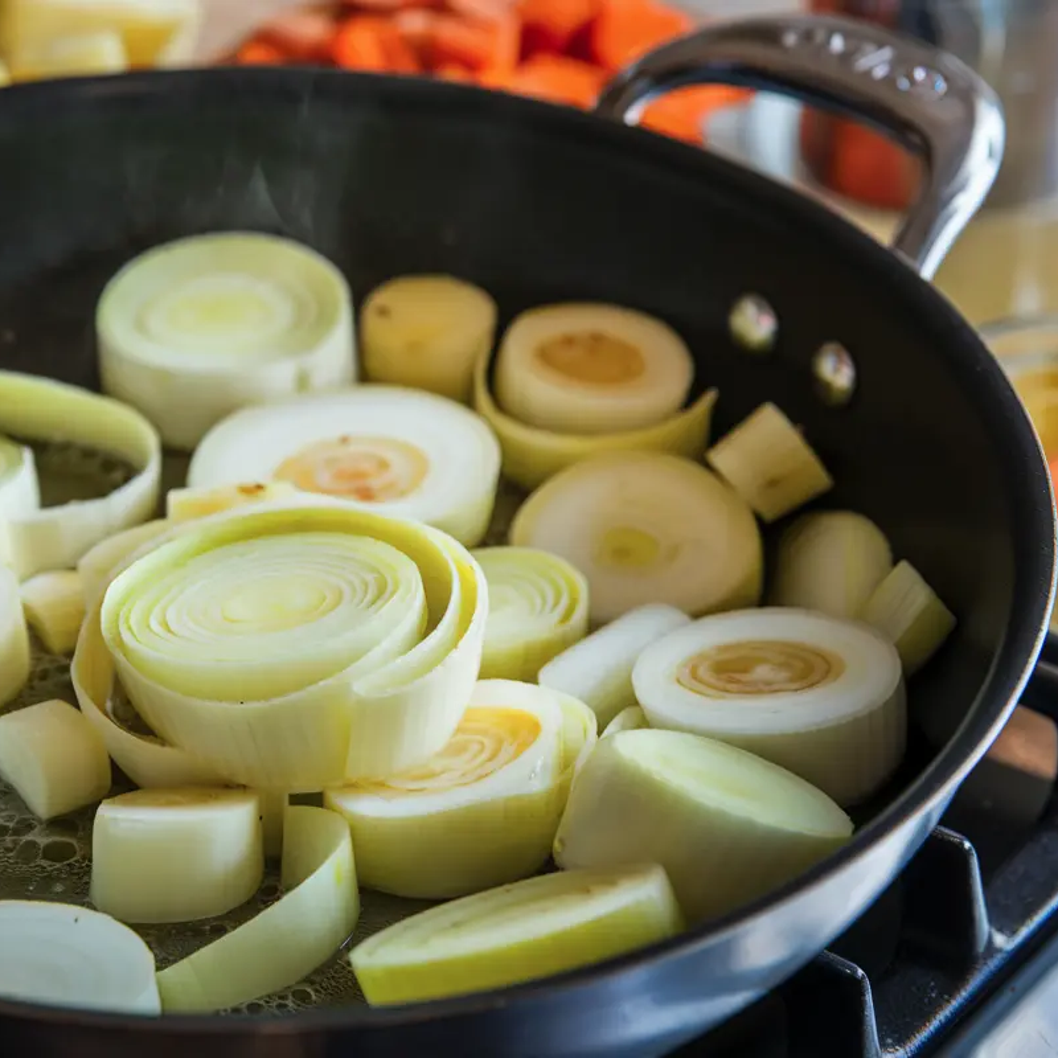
- Find the distance between the stainless steel pan handle located at (854, 93) and the camera.
- 55.2 centimeters
